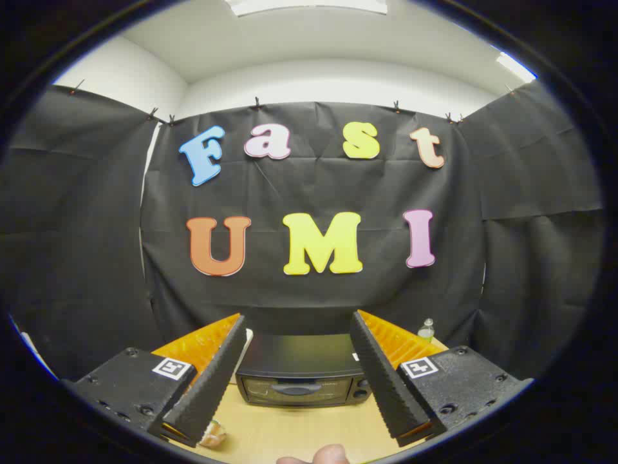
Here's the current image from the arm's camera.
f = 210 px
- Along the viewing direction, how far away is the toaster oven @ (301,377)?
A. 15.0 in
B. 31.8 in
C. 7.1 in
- A
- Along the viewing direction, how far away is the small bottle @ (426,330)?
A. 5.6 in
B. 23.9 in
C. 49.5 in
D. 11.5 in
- B
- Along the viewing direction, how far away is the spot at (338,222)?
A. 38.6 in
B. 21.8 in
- A
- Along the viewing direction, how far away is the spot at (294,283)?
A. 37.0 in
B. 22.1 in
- A
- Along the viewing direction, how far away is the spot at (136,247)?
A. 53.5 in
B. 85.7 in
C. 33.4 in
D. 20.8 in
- C
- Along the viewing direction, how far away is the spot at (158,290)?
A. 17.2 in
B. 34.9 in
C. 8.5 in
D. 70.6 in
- B
